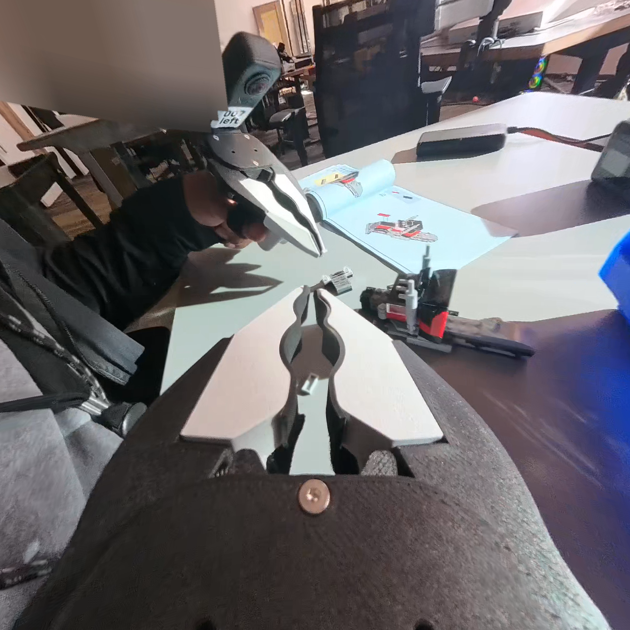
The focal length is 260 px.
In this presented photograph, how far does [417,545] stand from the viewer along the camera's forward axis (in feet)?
0.15

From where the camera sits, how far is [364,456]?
0.07 metres

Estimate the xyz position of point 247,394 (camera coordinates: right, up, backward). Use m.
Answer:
(-0.019, -0.023, -0.075)

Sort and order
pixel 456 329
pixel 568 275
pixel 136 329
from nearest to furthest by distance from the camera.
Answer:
pixel 456 329, pixel 568 275, pixel 136 329

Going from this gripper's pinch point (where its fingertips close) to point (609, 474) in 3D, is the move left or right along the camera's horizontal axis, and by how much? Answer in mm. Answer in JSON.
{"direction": "right", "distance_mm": 154}

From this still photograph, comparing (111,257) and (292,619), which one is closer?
(292,619)

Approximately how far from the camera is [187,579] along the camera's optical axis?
4.1 centimetres

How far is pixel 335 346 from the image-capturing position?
101mm

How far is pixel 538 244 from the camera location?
259 mm

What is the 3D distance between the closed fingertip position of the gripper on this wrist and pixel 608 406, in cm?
18.9

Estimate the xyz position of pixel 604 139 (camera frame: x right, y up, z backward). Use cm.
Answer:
(40.2, 24.4, -36.7)

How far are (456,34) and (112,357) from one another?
1809mm

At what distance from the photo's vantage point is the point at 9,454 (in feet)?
0.43

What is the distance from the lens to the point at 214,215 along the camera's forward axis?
0.973 feet

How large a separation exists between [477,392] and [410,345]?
0.06 m

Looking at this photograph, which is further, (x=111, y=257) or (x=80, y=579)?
(x=111, y=257)

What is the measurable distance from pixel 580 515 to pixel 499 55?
135.9 cm

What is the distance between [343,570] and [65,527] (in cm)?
18.5

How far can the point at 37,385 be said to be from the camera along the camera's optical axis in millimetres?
192

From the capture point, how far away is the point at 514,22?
101.2 centimetres

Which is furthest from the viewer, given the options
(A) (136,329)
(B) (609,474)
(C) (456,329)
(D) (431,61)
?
(D) (431,61)

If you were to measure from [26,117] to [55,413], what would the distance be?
7.22m

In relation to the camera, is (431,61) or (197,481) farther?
(431,61)

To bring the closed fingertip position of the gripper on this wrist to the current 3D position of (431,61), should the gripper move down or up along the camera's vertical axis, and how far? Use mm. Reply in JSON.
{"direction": "up", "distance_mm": 1119}

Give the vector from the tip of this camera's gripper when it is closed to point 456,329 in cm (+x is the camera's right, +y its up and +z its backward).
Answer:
(10.7, -2.6, -4.3)

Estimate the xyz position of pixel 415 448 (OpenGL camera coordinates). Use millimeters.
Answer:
(24, -32, -64)

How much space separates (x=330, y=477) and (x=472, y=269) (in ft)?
0.86
